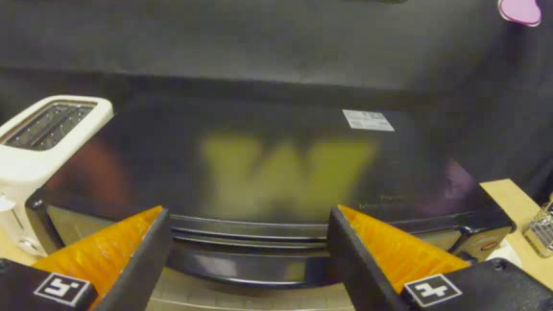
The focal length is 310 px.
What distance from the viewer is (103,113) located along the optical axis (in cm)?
31.3

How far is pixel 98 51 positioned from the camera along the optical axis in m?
0.416

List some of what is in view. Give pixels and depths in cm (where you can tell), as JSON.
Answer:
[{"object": "little wire basket", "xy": [552, 219]}, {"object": "black toaster oven", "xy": [265, 165], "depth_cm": 22.5}, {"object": "white pop-up toaster", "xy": [45, 146], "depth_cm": 23.9}]

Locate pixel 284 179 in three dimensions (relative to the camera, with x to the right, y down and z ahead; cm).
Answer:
(0.6, 1.9, 21.2)

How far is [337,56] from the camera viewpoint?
47.4 cm

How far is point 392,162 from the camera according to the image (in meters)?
0.242

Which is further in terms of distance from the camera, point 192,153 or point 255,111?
point 255,111

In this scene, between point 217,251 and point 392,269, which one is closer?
point 392,269

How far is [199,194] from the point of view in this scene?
0.611ft

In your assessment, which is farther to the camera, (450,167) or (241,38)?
(241,38)

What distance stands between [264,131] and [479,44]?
513 mm

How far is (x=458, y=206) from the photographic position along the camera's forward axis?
0.616 feet

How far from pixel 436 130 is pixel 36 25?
787mm

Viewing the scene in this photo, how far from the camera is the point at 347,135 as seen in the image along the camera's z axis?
28.3 cm

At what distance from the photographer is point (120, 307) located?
7.9 cm

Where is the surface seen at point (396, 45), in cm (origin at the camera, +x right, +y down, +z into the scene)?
(21.3, -20.6, 47.4)

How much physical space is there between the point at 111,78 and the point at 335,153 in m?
0.393

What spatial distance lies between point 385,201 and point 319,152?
0.078 meters
